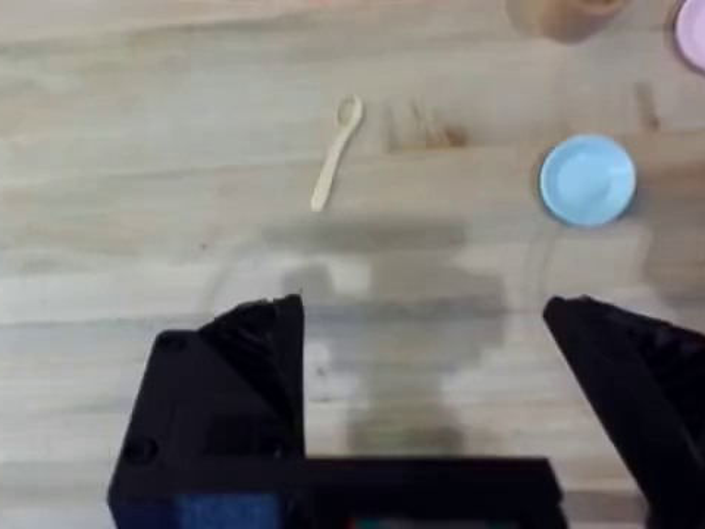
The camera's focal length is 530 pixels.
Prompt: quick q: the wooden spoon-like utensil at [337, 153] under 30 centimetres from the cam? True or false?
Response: False

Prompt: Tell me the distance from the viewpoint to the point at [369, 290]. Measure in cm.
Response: 49.6 centimetres

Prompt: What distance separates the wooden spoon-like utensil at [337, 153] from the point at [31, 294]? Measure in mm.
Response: 324 millimetres

